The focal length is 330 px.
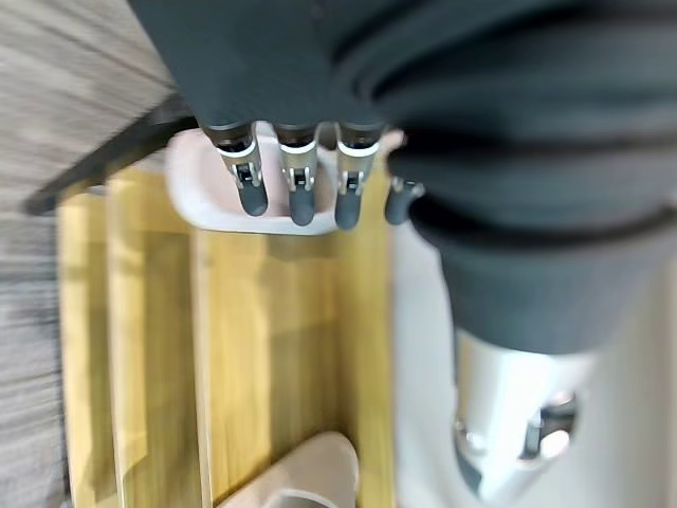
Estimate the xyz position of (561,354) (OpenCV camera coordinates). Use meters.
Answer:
(0.043, 0.016, 0.066)

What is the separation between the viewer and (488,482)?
0.260 feet

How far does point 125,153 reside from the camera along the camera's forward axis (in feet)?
0.964

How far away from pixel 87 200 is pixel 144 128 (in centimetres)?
29.9

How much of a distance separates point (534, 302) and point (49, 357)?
686 mm

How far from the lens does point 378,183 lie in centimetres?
39.1

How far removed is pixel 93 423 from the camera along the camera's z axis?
0.481m

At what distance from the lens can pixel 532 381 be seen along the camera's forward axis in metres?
0.066

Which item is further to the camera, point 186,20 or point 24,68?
point 24,68

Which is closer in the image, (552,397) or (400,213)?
(552,397)

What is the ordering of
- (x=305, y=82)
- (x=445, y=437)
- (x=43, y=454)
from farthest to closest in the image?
(x=43, y=454)
(x=445, y=437)
(x=305, y=82)

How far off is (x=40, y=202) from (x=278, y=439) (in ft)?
1.461

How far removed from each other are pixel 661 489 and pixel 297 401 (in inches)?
13.06

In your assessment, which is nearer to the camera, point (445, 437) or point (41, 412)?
point (445, 437)

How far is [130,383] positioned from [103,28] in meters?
0.621

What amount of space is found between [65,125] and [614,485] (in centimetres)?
85.5

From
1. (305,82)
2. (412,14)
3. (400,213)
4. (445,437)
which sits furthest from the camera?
(445,437)

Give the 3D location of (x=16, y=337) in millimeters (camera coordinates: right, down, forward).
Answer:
(-489, 90, 478)

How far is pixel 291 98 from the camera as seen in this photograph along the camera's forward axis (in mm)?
74

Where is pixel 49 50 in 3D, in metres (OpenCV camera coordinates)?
(-0.472, -0.359, 0.502)

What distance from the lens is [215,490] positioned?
276 mm

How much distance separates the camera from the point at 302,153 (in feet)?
0.422

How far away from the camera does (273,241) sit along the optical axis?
1.106 feet
